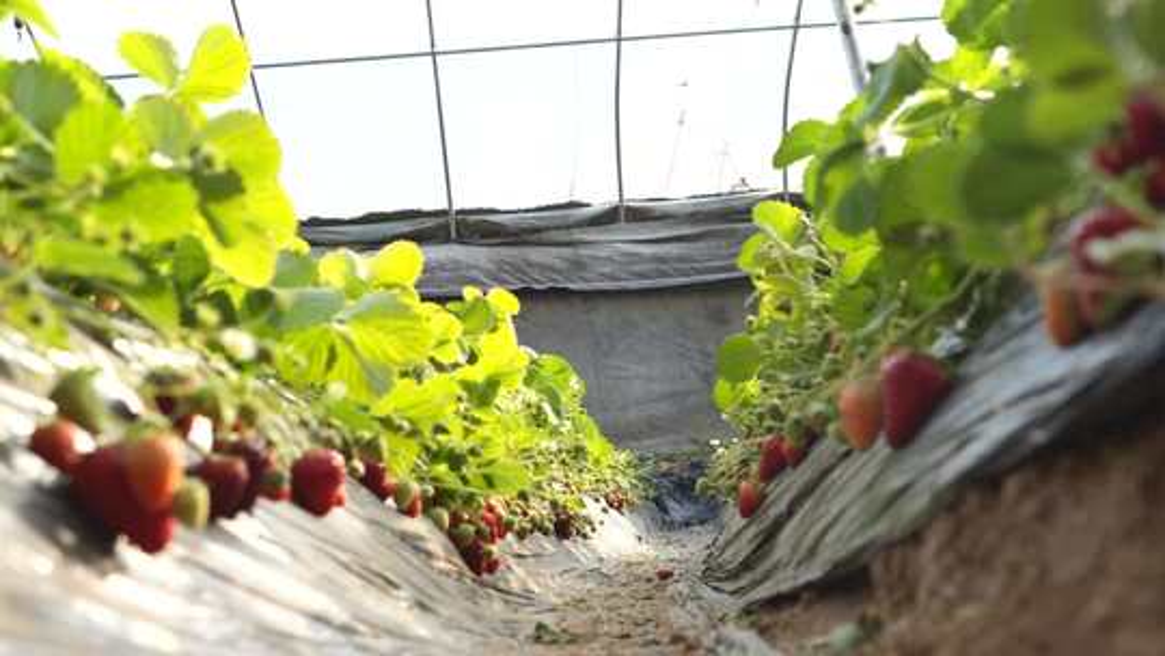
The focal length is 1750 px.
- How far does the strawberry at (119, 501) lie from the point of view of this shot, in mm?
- 736 millimetres
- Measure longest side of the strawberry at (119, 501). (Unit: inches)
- 1.9 inches
